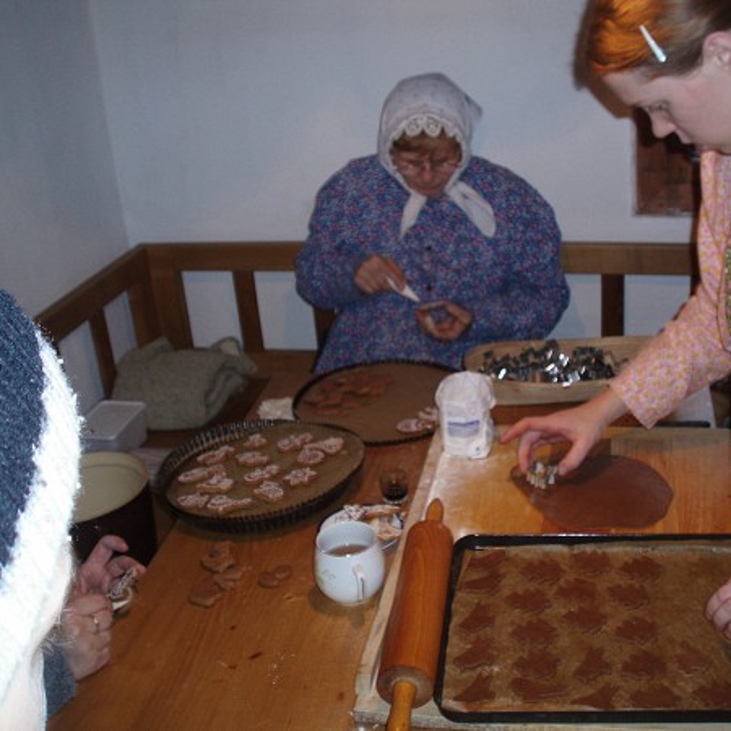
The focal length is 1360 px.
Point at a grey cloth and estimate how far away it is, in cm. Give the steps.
Position in the image: (182, 380)
Endpoints: (114, 389), (254, 371)
Apparent size = √((254 − 114)² + (389 − 371)²) = 141 px
Actual size ≈ 27.7 cm
Distance from the camera = focal length × actual size ÷ apparent size = 1360 × 27.7 ÷ 141 = 267.2 cm
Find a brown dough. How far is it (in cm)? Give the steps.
Position in the image: (601, 494)
Endpoints: (528, 496), (671, 493)
Apparent size = √((671 − 528)² + (496 − 493)²) = 143 px
Actual size ≈ 17.7 cm
Distance from the camera = focal length × actual size ÷ apparent size = 1360 × 17.7 ÷ 143 = 168.3 cm
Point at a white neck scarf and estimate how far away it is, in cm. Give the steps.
Position in the image: (434, 119)
Endpoints: (411, 77), (486, 236)
Apparent size = √((486 − 411)² + (236 − 77)²) = 176 px
Actual size ≈ 31.1 cm
Distance from the camera = focal length × actual size ÷ apparent size = 1360 × 31.1 ÷ 176 = 240.3 cm
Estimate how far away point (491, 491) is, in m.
1.697
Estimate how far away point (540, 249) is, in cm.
249.7
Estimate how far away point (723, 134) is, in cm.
155.4
